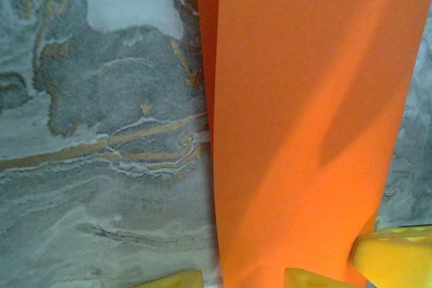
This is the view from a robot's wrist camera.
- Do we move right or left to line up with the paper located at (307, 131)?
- My answer: right.
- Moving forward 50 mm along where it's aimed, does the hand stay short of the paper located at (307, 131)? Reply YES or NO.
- NO.
